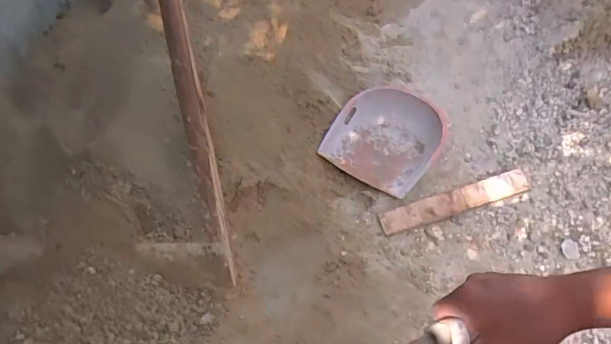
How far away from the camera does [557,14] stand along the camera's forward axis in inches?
79.79

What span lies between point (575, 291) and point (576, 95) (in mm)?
1602

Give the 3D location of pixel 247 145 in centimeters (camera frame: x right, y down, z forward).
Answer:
(-21.0, -9.6, 170.1)

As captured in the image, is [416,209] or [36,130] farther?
[36,130]

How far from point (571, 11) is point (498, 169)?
2.811 feet

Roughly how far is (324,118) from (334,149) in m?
0.155

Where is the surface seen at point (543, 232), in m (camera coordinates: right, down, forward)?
(0.758, 0.194, 1.493)

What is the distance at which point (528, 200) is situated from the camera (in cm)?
157.5

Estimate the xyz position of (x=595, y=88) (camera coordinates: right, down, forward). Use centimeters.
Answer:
(106.7, -30.7, 172.8)

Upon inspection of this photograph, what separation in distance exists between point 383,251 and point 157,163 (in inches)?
34.64

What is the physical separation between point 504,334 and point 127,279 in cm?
135.5

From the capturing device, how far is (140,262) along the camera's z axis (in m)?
1.506

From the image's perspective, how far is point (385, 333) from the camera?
139.8 centimetres

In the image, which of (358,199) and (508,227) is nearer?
(508,227)

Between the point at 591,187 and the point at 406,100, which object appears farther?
the point at 406,100

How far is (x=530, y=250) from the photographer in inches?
58.48

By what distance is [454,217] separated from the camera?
1.587 meters

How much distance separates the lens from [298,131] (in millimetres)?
1817

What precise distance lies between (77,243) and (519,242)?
1439mm

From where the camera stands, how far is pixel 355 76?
196.8 centimetres

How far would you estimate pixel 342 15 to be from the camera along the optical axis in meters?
2.205
